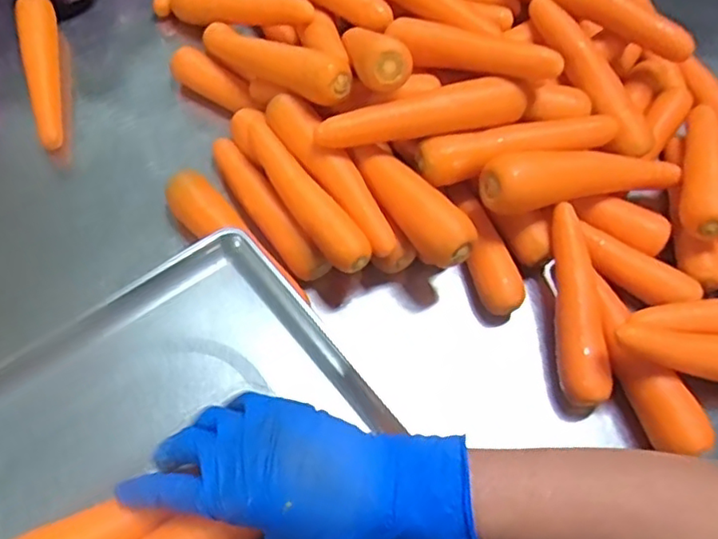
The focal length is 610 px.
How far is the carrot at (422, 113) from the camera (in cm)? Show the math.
Opposite edges: (316, 130), (527, 96)
Real span ≈ 20.4 cm
Apparent span = √((527 - 316)² + (130 - 96)²) = 214 px
Depth = focal length × real span / apparent span = 610 × 20.4 / 214 = 58.1 cm
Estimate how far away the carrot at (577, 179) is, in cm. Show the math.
Opposite edges: (482, 200), (677, 165)
Real span ≈ 19.1 cm
Apparent span = √((677 - 482)² + (200 - 165)²) = 198 px
Depth = focal length × real span / apparent span = 610 × 19.1 / 198 = 58.8 cm
